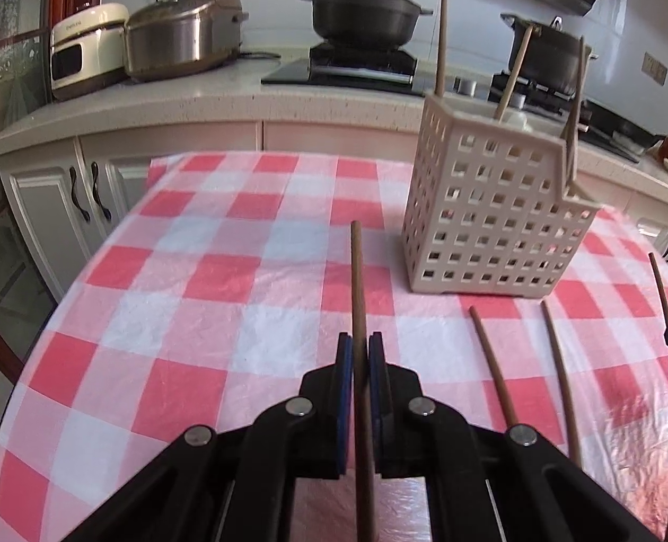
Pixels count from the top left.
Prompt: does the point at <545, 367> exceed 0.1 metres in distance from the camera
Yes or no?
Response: Yes

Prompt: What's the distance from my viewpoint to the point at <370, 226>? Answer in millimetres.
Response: 334 millimetres

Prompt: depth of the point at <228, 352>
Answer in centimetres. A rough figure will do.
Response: 21 centimetres

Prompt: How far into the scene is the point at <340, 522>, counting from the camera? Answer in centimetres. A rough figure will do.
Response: 13 centimetres

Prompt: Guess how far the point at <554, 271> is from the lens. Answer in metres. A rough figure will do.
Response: 0.24 metres

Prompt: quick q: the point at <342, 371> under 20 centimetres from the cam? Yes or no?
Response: Yes

